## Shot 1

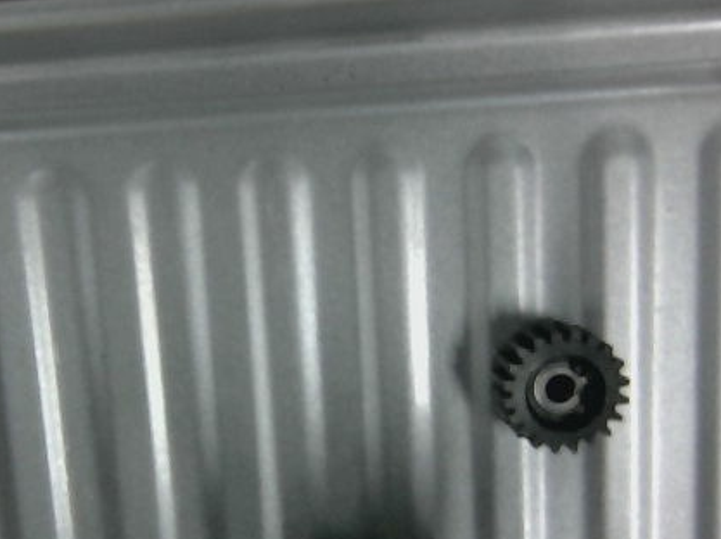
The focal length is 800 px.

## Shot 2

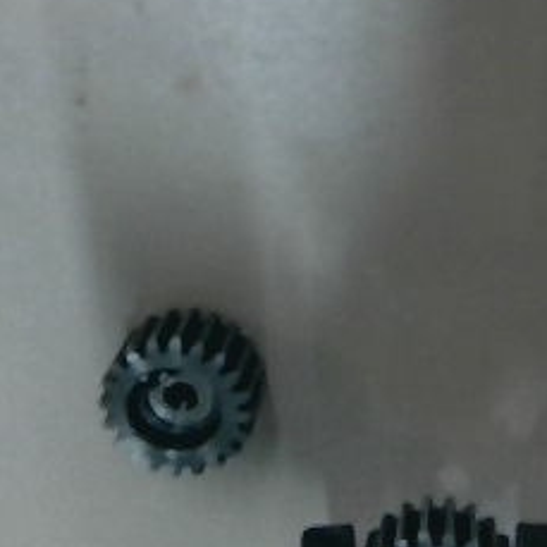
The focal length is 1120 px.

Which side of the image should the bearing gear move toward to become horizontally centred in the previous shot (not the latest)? Left.
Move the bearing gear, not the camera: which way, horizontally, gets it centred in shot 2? Right.
